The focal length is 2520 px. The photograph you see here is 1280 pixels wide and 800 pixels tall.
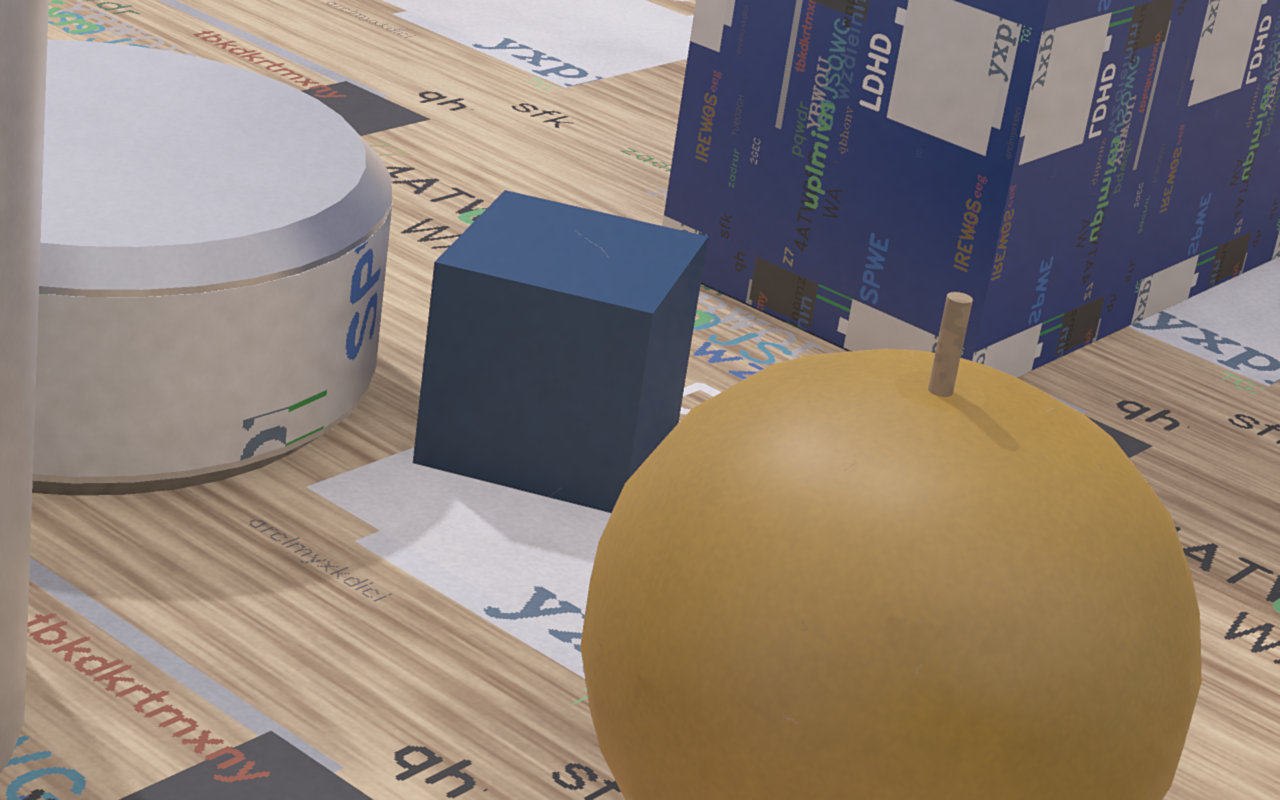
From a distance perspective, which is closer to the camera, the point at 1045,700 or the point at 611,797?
the point at 1045,700

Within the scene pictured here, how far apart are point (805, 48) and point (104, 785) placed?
0.17 metres

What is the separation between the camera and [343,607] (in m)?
0.31

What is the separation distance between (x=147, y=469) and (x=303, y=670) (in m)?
0.04

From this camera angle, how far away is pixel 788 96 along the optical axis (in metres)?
0.39

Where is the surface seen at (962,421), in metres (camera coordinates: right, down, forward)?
(0.031, 0.002, 0.244)

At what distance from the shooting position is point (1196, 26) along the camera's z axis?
1.305ft

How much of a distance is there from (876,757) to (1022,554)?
0.02 meters

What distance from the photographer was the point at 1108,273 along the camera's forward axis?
40.8 cm

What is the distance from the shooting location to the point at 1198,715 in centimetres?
31.3

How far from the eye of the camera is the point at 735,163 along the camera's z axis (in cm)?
40.3

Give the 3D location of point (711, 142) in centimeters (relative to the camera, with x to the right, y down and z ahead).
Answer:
(1.1, -4.1, 40.5)

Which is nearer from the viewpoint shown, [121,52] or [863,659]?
[863,659]

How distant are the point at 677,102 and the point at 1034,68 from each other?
14.3cm

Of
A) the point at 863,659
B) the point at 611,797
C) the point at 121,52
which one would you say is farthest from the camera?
the point at 121,52

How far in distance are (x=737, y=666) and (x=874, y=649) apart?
0.043 feet

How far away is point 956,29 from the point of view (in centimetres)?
36.9

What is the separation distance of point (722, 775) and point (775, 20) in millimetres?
180

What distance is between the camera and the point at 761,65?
394 millimetres

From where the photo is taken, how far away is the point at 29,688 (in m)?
0.28

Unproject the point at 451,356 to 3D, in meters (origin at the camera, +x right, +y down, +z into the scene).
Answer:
(-0.025, -0.006, 0.337)

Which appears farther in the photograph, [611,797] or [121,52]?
[121,52]

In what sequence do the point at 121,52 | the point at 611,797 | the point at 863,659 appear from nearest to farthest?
1. the point at 863,659
2. the point at 611,797
3. the point at 121,52
